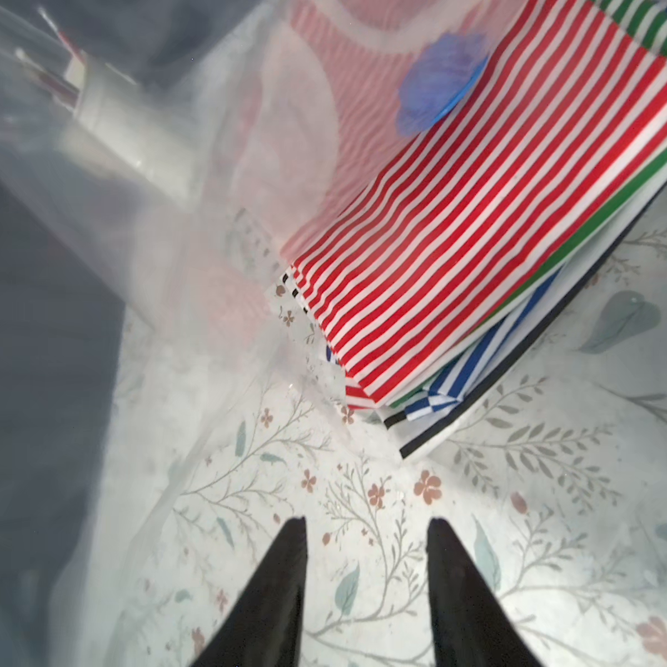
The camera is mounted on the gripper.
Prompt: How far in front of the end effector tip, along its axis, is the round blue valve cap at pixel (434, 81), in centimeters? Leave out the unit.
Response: 16.5

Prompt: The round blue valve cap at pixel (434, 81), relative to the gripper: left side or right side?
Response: right

